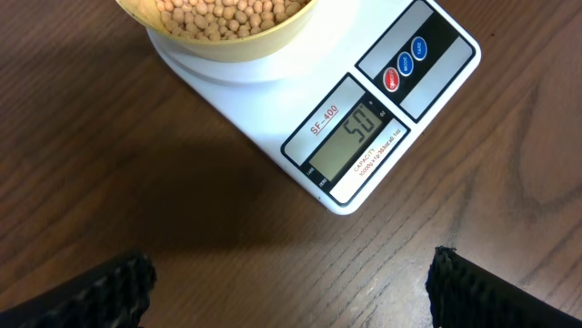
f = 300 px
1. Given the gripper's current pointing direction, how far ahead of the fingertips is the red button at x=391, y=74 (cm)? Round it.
12 cm in the pointing direction.
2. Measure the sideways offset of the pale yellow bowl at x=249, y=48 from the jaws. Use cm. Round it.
Around 2 cm left.
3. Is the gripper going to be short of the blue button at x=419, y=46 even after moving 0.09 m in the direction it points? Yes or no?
yes
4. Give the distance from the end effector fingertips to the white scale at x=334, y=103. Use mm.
I estimate 115 mm.
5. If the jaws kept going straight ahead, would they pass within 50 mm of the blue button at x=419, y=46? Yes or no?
no
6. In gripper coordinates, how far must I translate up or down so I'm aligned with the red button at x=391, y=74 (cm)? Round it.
You'd move 4 cm up.
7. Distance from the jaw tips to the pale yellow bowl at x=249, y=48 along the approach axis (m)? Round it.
Roughly 0.09 m.
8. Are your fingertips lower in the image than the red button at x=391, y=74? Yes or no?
Yes.
